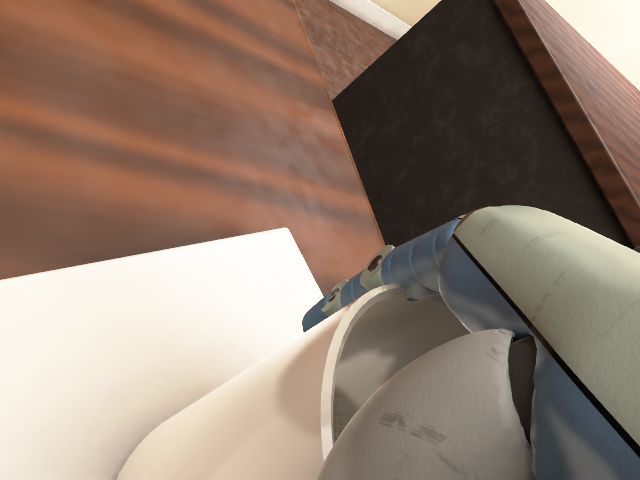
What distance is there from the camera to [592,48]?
1515 mm

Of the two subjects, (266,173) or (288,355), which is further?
(266,173)

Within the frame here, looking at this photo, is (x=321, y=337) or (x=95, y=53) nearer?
(x=321, y=337)

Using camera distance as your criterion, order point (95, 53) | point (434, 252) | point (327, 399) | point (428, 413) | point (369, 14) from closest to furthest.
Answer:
1. point (428, 413)
2. point (327, 399)
3. point (434, 252)
4. point (95, 53)
5. point (369, 14)

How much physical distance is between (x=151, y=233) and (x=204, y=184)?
4.8 centimetres

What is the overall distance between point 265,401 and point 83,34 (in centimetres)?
23.4

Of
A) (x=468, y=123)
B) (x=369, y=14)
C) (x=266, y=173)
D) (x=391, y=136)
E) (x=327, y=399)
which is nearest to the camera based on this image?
(x=327, y=399)

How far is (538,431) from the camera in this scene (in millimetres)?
66

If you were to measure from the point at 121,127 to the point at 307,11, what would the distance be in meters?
2.25

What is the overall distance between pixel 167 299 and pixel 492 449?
161mm

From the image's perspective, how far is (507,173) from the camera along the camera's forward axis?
3.500 feet

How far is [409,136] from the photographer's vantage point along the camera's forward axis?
1232mm

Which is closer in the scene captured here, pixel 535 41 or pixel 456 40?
pixel 535 41

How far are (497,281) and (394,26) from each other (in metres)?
2.95

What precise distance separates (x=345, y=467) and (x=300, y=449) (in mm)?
26

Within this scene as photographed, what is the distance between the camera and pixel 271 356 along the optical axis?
140mm

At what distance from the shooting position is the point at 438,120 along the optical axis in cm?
118.5

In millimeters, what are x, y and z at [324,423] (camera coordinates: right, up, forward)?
(1, -32, 102)

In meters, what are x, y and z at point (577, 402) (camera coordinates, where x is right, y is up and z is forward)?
(0.027, -0.017, 0.061)

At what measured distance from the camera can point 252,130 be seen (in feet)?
1.11

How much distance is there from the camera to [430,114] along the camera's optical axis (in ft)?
3.94

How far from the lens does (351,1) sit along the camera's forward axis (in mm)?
2601

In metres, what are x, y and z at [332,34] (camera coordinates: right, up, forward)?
(0.052, 0.852, 2.398)
